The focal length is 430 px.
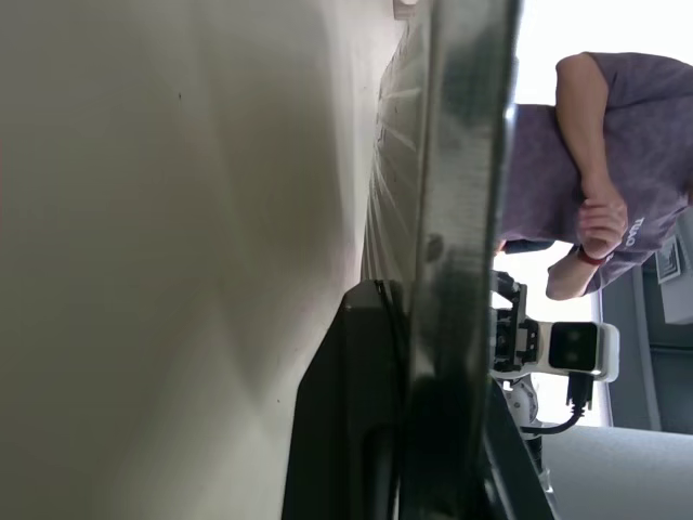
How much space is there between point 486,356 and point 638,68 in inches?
43.20

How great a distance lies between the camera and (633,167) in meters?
0.920

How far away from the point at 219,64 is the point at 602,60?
104.7cm

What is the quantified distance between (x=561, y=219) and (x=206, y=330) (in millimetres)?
1039

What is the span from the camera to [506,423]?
67mm

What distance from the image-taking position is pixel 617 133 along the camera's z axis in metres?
0.910

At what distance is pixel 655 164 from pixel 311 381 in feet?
3.635

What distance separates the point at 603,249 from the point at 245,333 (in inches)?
40.01

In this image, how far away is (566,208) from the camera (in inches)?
38.18

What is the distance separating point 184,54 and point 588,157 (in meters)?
1.001

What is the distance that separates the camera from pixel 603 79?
88.3 cm

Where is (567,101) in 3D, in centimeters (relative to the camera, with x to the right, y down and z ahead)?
(47.2, -34.2, 90.2)

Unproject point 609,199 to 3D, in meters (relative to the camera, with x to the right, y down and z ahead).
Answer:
(0.561, -0.132, 0.904)

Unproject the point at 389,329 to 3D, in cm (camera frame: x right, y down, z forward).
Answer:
(0.7, 1.1, 7.1)

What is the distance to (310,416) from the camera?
0.209 feet

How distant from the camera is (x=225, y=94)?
10.7 centimetres

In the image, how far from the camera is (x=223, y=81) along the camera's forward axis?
0.346 ft

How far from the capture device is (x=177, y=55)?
89 mm
